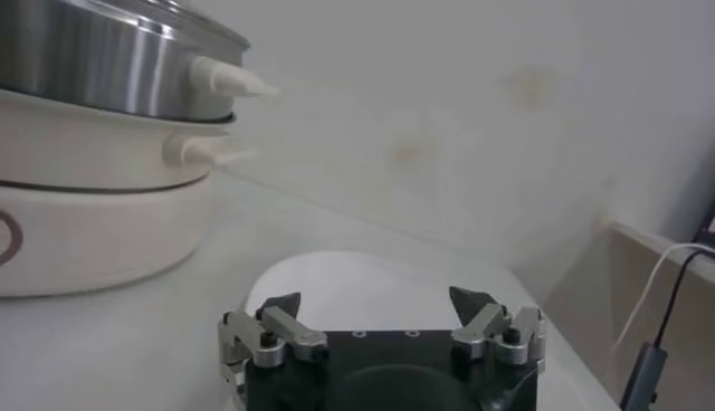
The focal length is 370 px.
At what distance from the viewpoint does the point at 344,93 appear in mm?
630

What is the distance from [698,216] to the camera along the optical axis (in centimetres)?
64.7

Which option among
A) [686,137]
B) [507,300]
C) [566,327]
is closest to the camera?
[507,300]

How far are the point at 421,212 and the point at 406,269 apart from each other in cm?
22.3

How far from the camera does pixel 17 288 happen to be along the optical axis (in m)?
0.250

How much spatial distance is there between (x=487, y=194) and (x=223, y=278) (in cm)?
48.3

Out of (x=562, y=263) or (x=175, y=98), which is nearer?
(x=175, y=98)

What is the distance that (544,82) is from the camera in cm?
61.4

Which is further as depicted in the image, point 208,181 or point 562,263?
point 562,263

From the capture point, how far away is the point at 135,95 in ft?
0.804

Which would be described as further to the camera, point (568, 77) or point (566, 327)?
point (566, 327)

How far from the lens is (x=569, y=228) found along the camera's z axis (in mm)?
680

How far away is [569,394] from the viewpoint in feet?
1.220

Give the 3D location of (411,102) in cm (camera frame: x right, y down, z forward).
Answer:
(8.8, -18.8, 63.0)

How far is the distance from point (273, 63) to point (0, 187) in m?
0.472

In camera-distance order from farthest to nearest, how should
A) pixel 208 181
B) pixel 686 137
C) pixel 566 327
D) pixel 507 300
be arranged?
1. pixel 566 327
2. pixel 686 137
3. pixel 507 300
4. pixel 208 181

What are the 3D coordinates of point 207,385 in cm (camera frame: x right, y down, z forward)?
(-10.5, 11.9, 25.1)

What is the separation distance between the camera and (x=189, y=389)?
244mm

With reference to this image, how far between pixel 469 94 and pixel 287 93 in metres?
0.311

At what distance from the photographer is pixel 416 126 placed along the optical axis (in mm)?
641

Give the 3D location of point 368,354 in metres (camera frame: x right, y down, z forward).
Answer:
(0.003, 0.057, 0.148)

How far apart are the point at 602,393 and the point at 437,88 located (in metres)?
0.484

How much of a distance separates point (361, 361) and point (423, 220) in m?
0.555
